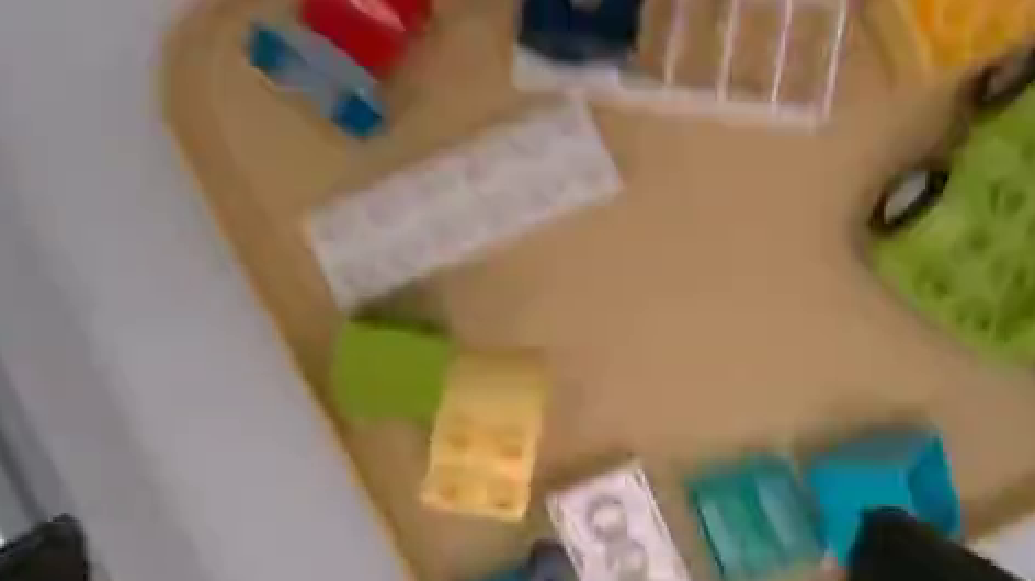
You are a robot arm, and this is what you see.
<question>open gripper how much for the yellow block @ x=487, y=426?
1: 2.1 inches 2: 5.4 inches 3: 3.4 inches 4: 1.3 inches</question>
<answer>4: 1.3 inches</answer>
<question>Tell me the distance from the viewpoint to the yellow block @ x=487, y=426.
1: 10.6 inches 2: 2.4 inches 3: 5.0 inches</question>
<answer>1: 10.6 inches</answer>
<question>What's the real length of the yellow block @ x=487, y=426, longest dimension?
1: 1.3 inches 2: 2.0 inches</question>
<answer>2: 2.0 inches</answer>
